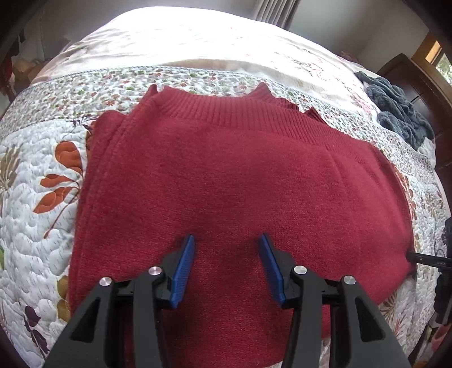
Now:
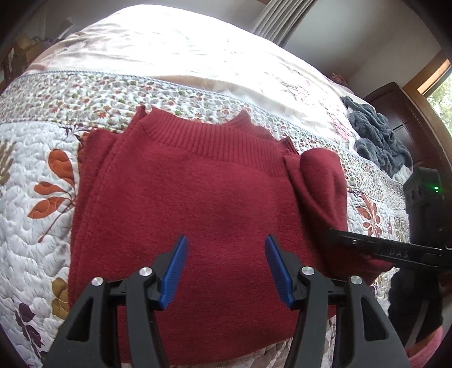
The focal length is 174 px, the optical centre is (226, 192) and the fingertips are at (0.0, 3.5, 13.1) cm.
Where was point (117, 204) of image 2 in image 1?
[128, 182]
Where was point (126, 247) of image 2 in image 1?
[140, 232]
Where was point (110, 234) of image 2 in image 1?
[120, 217]
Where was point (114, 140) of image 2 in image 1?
[124, 118]
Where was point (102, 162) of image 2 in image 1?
[110, 140]
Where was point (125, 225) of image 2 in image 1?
[138, 206]
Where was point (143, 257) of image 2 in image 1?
[162, 244]
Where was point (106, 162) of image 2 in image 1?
[114, 138]
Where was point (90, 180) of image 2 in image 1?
[96, 160]
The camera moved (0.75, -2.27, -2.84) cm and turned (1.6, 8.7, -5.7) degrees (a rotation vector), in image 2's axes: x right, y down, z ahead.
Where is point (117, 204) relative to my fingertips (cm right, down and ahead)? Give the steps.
Same point in image 1: (128, 182)
Lens distortion: too large to triangulate
Estimated depth ≈ 12.9 cm
Right of the camera ≈ -9.4 cm
Down from the camera ≈ 1.0 cm
Offset = (right, down, depth) − fingertips = (-9.4, 1.0, 12.9) − (0.0, 3.5, 13.1) = (-9.4, -2.5, -0.2) cm
Between the fingers? no
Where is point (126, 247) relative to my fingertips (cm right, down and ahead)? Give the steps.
Same point in image 1: (140, 232)
Lens distortion: too large to triangulate
Estimated depth ≈ 12.4 cm
Right of the camera ≈ -8.4 cm
Down from the camera ≈ 4.6 cm
Offset = (right, down, depth) − fingertips = (-8.4, 4.6, 12.4) − (0.0, 3.5, 13.1) = (-8.4, 1.1, -0.7) cm
Between the fingers? no
